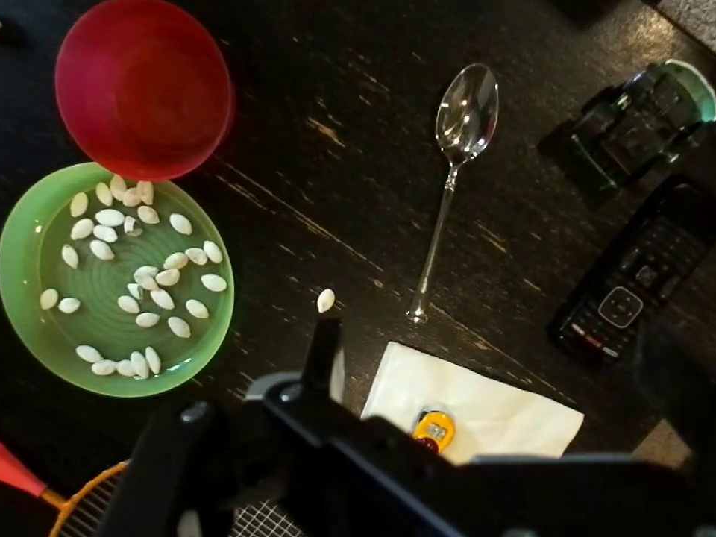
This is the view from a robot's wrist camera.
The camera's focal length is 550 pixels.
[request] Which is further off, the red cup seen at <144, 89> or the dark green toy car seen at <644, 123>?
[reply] red cup
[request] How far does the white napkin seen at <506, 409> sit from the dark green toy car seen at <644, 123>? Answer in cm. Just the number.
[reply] 23.6
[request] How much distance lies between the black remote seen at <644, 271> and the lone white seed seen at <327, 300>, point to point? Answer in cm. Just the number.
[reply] 23.9
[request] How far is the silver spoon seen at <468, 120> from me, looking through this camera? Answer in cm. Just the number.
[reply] 38.4
